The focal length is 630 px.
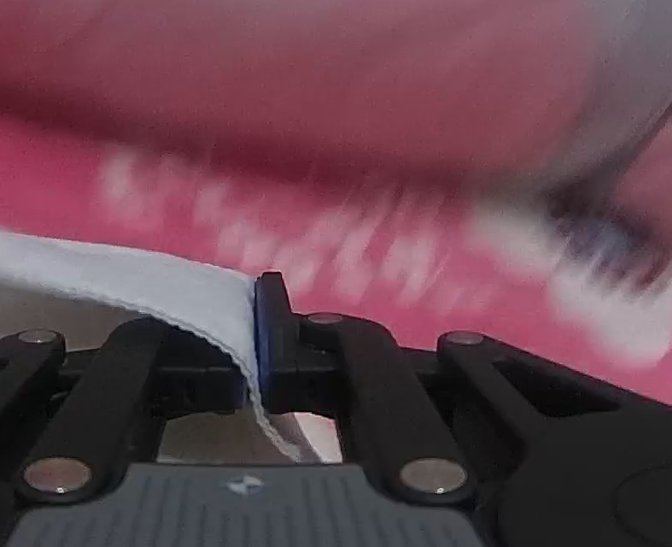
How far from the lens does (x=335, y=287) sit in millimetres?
165

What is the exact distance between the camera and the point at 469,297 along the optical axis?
0.592 feet

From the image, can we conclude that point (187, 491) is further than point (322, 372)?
No

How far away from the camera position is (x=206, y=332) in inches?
4.13

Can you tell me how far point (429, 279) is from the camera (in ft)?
0.591

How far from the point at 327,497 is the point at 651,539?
0.031m

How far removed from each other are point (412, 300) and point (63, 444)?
119 mm

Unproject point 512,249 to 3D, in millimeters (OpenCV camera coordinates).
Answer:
(59, -6, 208)

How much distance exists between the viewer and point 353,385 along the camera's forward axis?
85mm

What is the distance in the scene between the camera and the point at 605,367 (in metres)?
0.179

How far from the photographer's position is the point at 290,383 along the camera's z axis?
0.100m

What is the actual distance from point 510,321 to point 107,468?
0.457 feet

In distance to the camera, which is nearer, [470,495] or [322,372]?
[470,495]

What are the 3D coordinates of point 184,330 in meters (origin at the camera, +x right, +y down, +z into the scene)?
(-0.025, 0.010, 0.106)

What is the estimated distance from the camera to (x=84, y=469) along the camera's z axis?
5.9 cm

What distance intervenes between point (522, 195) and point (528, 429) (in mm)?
172

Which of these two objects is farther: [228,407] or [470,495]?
[228,407]

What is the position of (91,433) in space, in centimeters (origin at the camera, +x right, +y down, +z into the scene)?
(-2.7, 1.9, 6.7)

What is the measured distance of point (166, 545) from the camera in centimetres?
5.0
